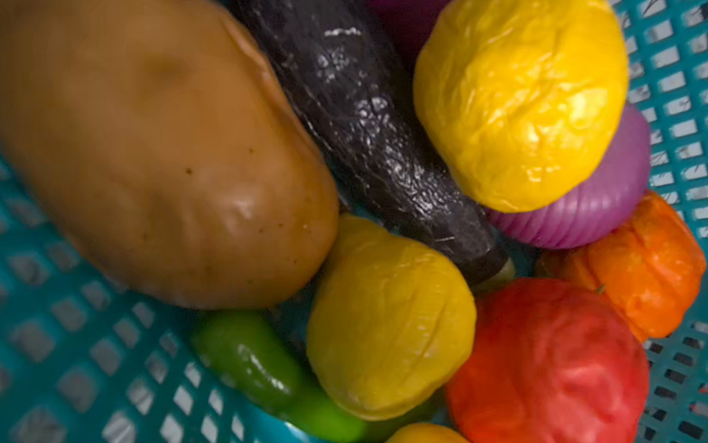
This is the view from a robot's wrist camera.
Which is closest to the camera between the red fruit at (x=549, y=380) and point (x=118, y=189)? Tell me briefly. Should be point (x=118, y=189).
Given 2.4 inches, is point (x=201, y=193) nearer the camera than that? (Y/N) N
Which is closer to where the photo was taken from, point (x=80, y=33) or point (x=583, y=317)? Answer in a sentence. Point (x=80, y=33) is closest.
